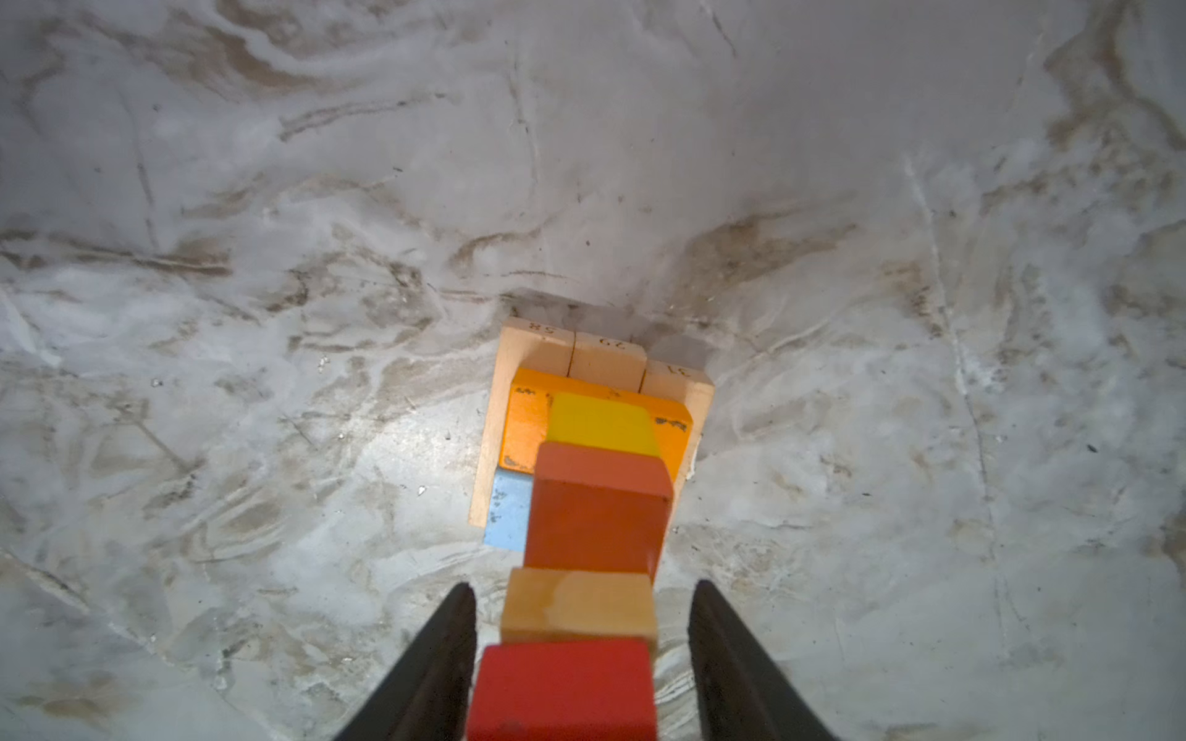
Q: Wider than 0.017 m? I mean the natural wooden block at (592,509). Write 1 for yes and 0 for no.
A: 1
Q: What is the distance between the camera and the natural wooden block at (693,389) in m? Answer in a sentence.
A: From the viewpoint of this photo, the natural wooden block at (693,389) is 0.141 m away.
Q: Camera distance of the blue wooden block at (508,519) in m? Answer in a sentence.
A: The distance from the camera to the blue wooden block at (508,519) is 0.139 m.
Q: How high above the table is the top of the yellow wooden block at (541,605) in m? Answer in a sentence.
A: Measured up from the table, the highest point of the yellow wooden block at (541,605) is at 0.088 m.
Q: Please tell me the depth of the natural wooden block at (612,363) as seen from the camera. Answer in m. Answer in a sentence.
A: From where the picture was taken, the natural wooden block at (612,363) is about 0.138 m away.
